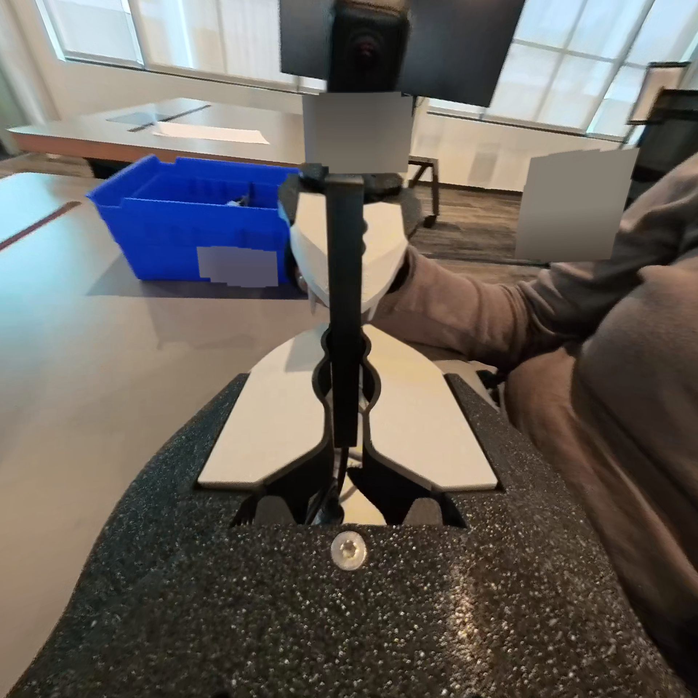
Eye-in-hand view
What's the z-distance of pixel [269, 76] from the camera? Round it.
about 122 inches
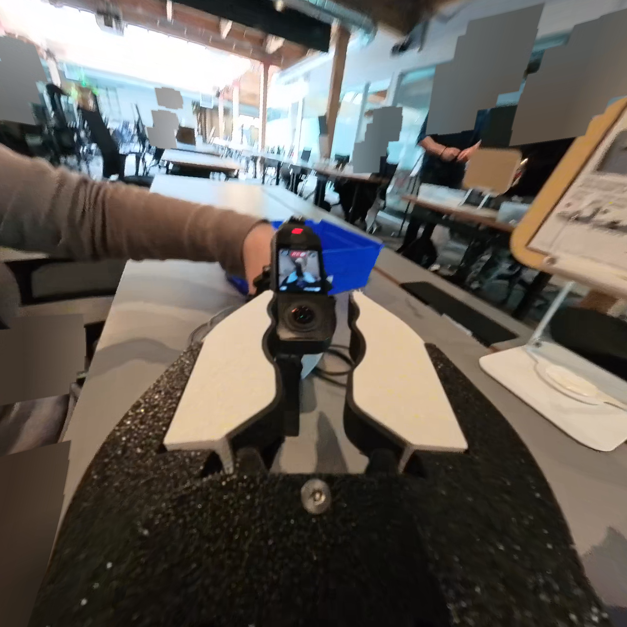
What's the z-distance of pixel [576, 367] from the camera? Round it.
about 17 inches
